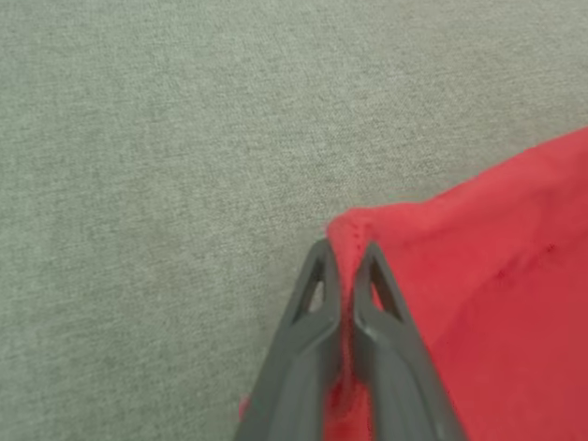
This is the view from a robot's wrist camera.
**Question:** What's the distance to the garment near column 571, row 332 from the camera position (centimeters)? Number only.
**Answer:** 13.3

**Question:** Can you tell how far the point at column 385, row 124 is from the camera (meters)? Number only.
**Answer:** 0.177

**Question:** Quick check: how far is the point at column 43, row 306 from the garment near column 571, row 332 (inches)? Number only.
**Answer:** 6.1

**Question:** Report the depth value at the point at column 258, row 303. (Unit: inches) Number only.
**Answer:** 5.2

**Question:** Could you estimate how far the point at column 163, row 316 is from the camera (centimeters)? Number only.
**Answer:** 12.6

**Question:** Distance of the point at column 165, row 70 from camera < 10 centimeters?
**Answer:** No.

